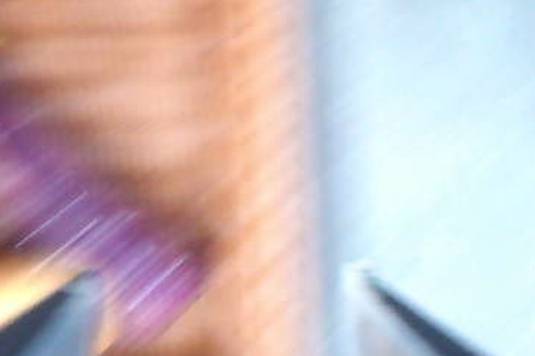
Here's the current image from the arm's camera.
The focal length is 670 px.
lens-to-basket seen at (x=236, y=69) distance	301 millimeters
